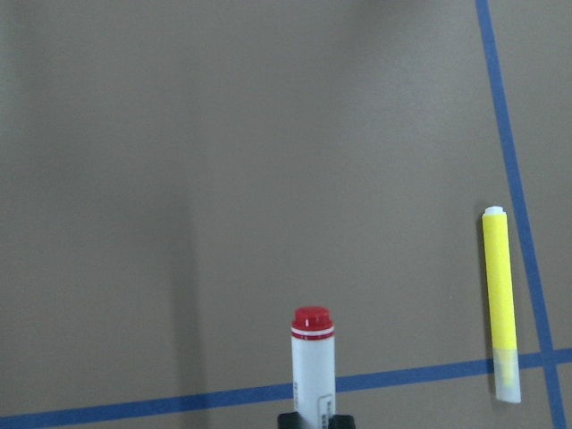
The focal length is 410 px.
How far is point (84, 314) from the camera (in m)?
0.277
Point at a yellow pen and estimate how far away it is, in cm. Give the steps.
Pixel: (495, 228)
Endpoints: (493, 206), (509, 401)
Size in the image = √((509 - 493)² + (401 - 206)²) = 196 px
True size ≈ 13.9 cm
Distance = focal length · true size / size in the image = 410 · 13.9 / 196 = 29.1 cm
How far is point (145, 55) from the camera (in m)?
0.311
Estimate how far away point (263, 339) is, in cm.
28.4
